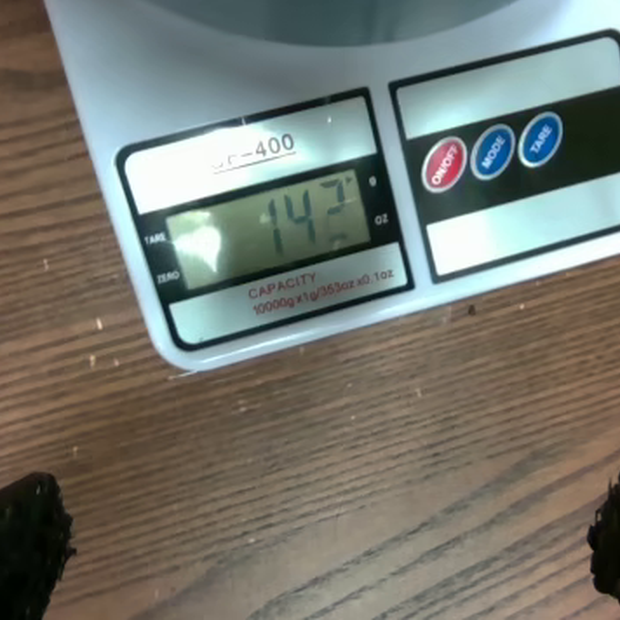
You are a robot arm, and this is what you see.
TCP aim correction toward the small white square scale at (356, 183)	0.4cm right, 3.5cm up
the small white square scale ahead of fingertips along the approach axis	8.1cm
